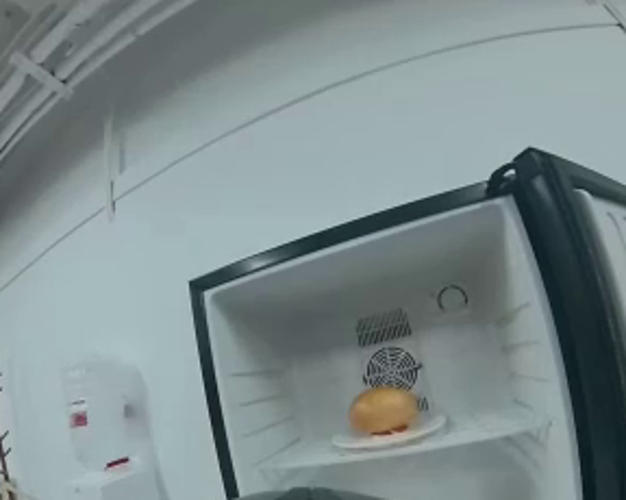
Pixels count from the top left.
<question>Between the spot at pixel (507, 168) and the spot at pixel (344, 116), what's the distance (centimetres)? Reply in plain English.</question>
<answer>The distance of the spot at pixel (507, 168) from the spot at pixel (344, 116) is about 102 cm.</answer>
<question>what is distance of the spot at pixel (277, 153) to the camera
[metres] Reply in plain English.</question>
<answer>From where the picture was taken, the spot at pixel (277, 153) is about 1.28 m away.</answer>
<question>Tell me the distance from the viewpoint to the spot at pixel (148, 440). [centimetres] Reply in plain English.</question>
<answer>The spot at pixel (148, 440) sits 115 cm from the camera.</answer>
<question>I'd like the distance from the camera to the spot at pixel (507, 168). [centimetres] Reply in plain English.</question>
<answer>The depth of the spot at pixel (507, 168) is 30 cm.</answer>
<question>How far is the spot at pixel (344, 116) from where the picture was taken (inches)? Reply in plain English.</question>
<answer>The spot at pixel (344, 116) is at a depth of 48 in.</answer>
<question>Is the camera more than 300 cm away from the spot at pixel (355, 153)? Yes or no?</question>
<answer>No.</answer>
